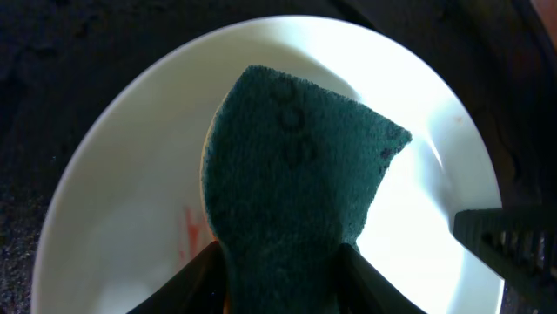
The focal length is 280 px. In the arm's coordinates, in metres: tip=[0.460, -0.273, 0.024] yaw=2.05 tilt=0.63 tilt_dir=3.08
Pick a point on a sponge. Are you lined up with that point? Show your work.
Sponge: pixel (296, 174)
Where the gripper would land if lowered straight down: (278, 258)
Gap right in the picture ≈ 0.000 m
Gap up in the picture ≈ 0.028 m
Picture right, in the arm's axes = (cos(yaw), sin(yaw)) = (cos(2.05), sin(2.05)) = (-0.461, 0.887)
Picture up, in the arm's axes = (-sin(yaw), cos(yaw)) = (-0.887, -0.461)
Move = gap right · picture right + gap up · picture up = 0.000 · (-0.461, 0.887) + 0.028 · (-0.887, -0.461) = (-0.025, -0.013) m
New position = tip + move = (0.460, -0.273) + (-0.025, -0.013) = (0.435, -0.286) m
Length of the move = √((-0.025)² + (-0.013)²) = 0.028 m
Lined up (within 0.02 m)? 0.028 ≥ 0.02, so no
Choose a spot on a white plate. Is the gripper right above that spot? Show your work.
White plate: pixel (113, 200)
Where the gripper would land if lowered straight down: (278, 258)
Gap right in the picture ≈ -0.054 m
Gap up in the picture ≈ 0.019 m
Picture right, in the arm's axes = (cos(yaw), sin(yaw)) = (cos(2.05), sin(2.05)) = (-0.461, 0.887)
Picture up, in the arm's axes = (-sin(yaw), cos(yaw)) = (-0.887, -0.461)
Move = gap right · picture right + gap up · picture up = -0.054 · (-0.461, 0.887) + 0.019 · (-0.887, -0.461) = (0.008, -0.057) m
New position = tip + move = (0.460, -0.273) + (0.008, -0.057) = (0.468, -0.330) m
Length of the move = √(0.008² + (-0.057)²) = 0.058 m
Lined up (within 0.02 m)? 0.058 ≥ 0.02, so no
